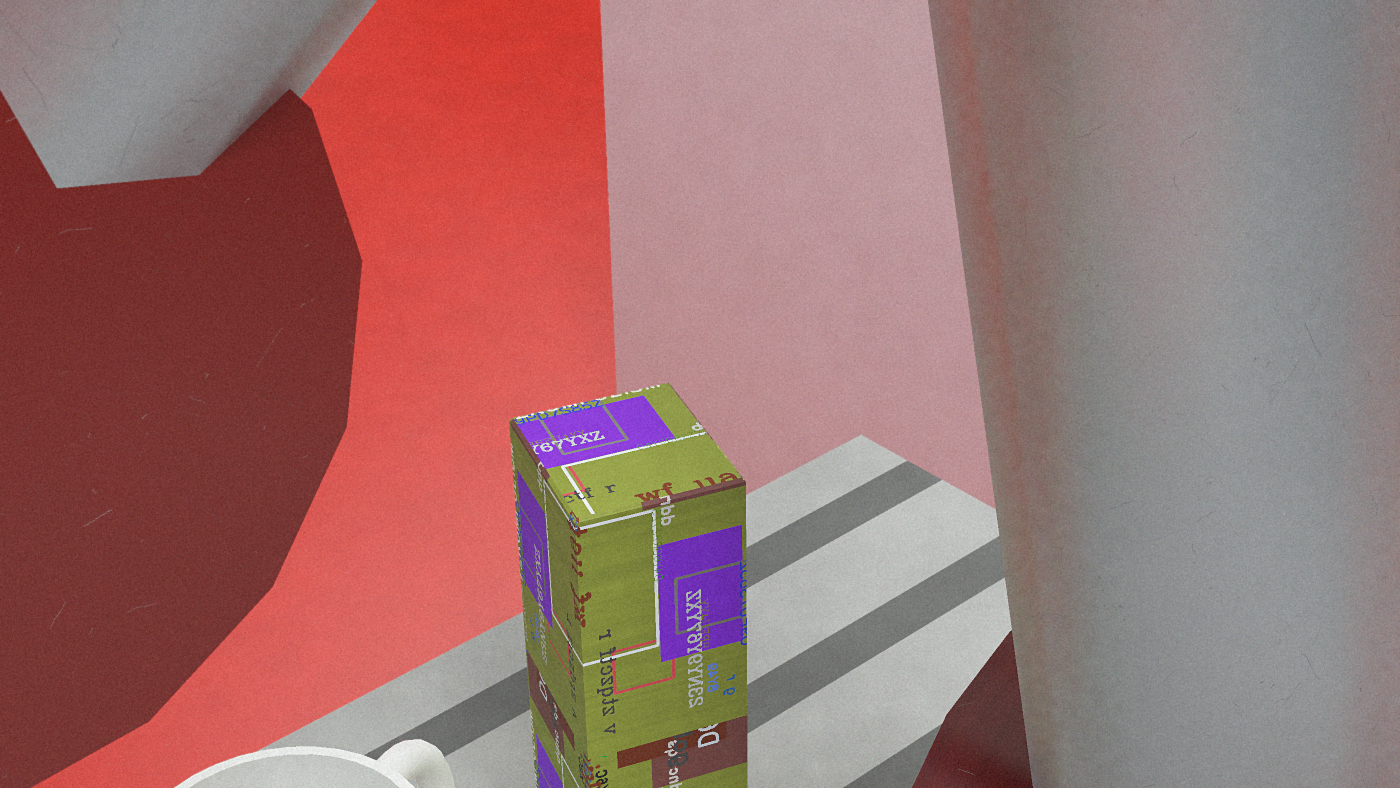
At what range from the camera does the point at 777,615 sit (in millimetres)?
755

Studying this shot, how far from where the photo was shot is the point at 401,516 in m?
2.25

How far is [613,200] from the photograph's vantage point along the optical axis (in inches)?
85.98

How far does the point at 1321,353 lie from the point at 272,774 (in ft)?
1.14

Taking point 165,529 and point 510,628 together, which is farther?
point 510,628

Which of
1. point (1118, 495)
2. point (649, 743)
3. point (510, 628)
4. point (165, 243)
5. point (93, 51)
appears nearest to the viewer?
point (93, 51)

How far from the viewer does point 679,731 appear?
520 mm

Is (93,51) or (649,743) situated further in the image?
(649,743)

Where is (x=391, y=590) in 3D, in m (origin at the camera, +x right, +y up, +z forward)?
(-0.303, -0.193, 2.141)

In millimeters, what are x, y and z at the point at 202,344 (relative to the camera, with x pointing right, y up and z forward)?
(-57, 6, 251)

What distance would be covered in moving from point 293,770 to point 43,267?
0.35 m

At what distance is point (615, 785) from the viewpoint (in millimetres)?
520

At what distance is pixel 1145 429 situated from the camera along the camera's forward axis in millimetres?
310

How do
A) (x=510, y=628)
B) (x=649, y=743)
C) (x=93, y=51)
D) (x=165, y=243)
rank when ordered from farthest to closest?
(x=510, y=628), (x=649, y=743), (x=165, y=243), (x=93, y=51)

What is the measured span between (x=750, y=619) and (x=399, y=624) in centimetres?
138.3

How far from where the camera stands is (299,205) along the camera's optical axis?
0.25m

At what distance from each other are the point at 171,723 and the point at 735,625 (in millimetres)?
1563

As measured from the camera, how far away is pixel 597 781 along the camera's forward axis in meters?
0.52

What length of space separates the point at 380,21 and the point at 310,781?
2.95 metres

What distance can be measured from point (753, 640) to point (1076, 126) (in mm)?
481

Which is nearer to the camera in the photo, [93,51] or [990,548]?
[93,51]

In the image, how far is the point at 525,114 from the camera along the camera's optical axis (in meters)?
3.10

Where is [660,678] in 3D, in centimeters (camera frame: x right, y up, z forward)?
(-0.9, -6.7, 50.9)
